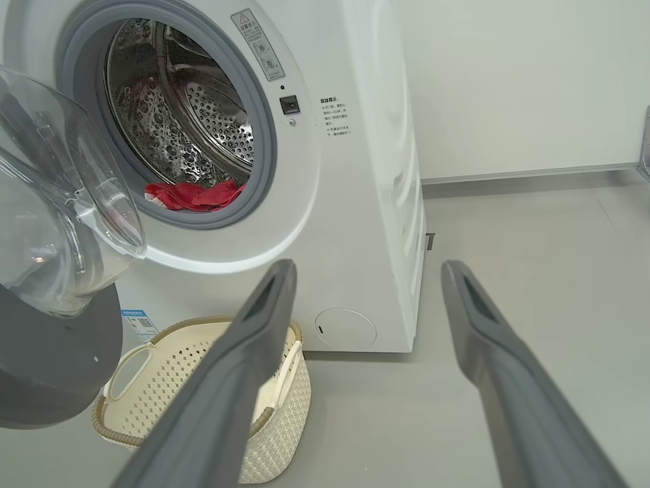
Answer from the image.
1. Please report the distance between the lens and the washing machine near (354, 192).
It's 0.441 m away.
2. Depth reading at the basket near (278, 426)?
Roughly 0.455 m.
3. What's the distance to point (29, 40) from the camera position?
The depth is 0.455 m.
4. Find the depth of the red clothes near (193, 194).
Somewhere near 0.590 m.
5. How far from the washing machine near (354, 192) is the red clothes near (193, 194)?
0.280 m
